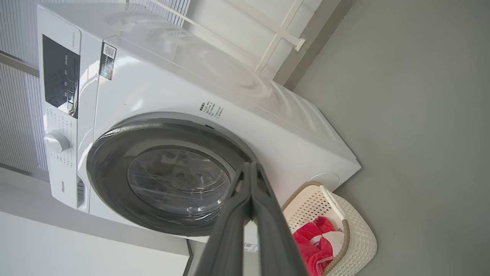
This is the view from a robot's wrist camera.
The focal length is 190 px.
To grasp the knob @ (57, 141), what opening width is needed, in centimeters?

4.9 centimeters

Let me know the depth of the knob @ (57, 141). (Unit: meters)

0.442 meters

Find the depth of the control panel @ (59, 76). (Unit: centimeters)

36.6 centimeters

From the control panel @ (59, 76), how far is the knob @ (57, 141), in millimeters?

167 millimeters

